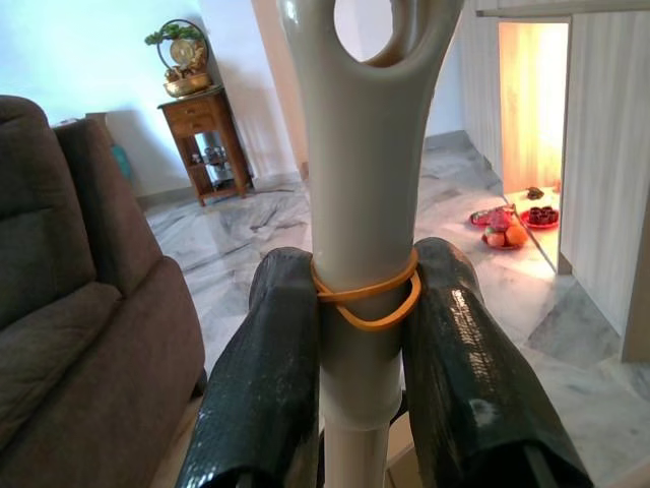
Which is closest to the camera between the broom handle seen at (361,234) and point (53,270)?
broom handle seen at (361,234)
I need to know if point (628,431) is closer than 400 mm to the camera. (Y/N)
N
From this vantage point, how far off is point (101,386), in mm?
818
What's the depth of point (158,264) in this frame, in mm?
1045
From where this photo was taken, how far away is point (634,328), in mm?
958
